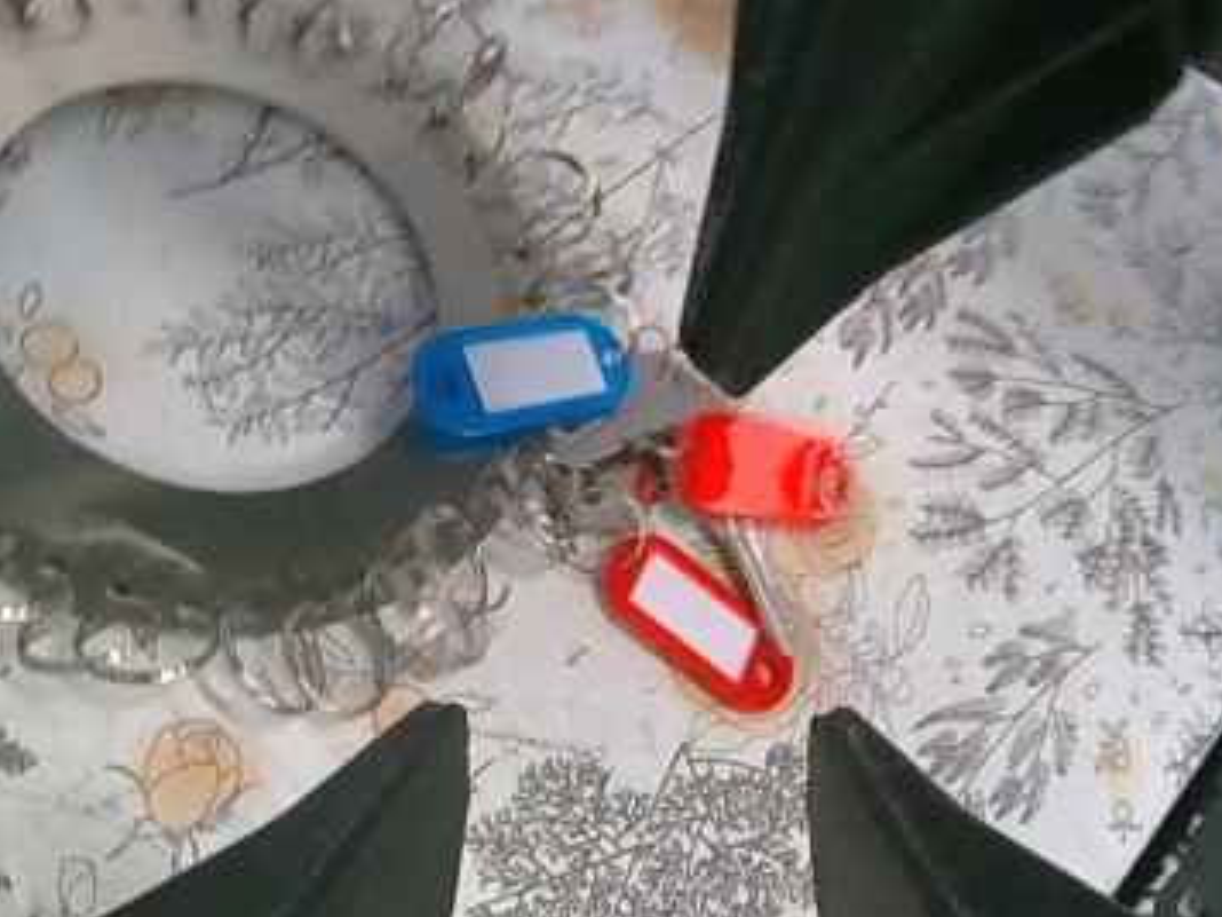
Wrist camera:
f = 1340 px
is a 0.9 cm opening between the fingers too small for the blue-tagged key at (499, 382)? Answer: Yep.
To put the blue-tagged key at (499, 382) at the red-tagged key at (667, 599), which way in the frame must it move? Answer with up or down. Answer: down
